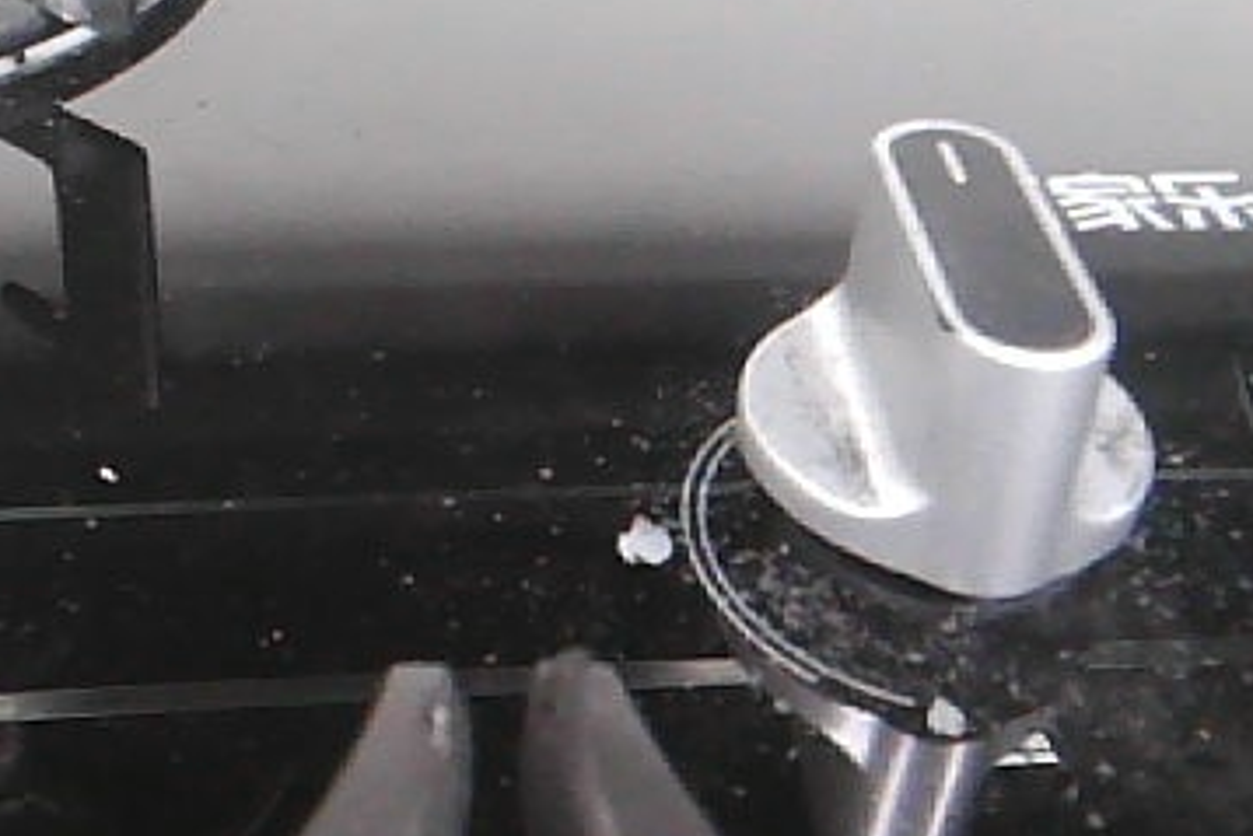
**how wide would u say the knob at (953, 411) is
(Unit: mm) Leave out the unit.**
40

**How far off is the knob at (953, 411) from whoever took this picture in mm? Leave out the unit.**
168

